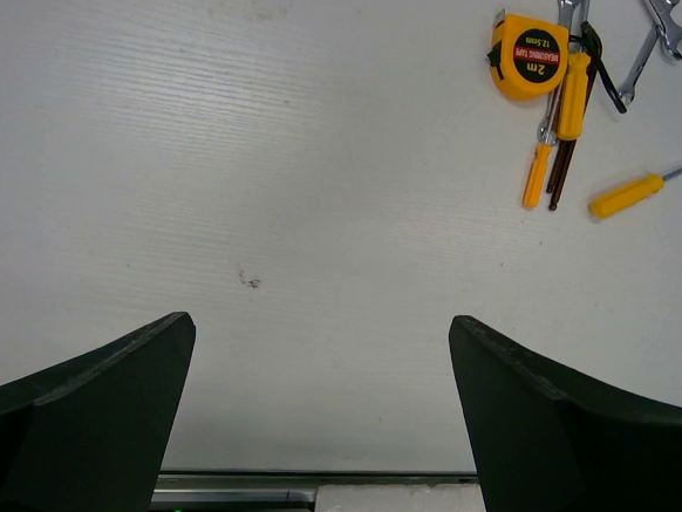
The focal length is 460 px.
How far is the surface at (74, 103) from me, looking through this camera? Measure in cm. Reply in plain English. The surface at (74, 103) lies at roughly 29.5 centimetres from the camera.
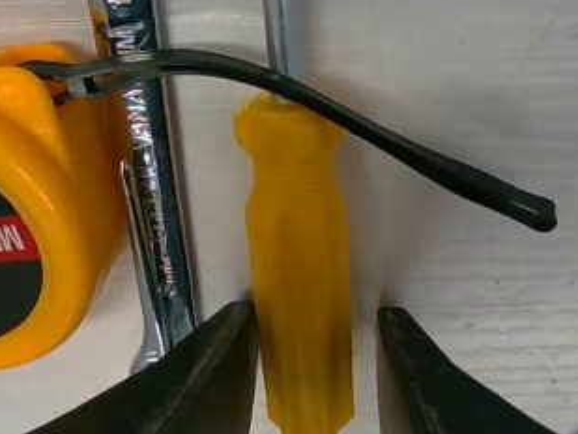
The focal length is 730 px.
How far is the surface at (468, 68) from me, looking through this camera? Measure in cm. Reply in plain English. The surface at (468, 68) lies at roughly 12.0 centimetres from the camera.
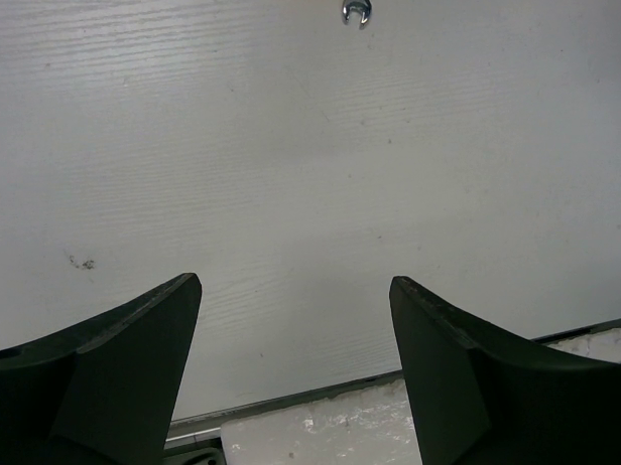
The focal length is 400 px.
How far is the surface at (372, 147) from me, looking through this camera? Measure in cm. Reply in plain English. The surface at (372, 147) lies at roughly 29.1 centimetres from the camera.
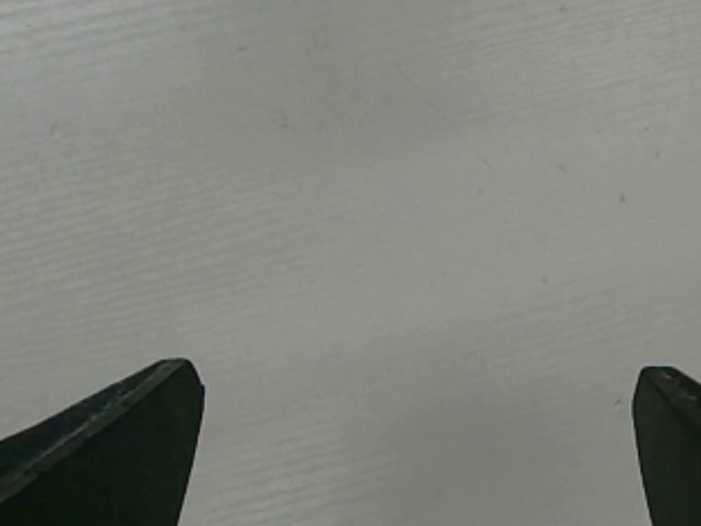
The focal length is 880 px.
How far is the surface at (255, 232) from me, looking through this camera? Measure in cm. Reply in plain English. The surface at (255, 232) lies at roughly 28.3 centimetres from the camera.
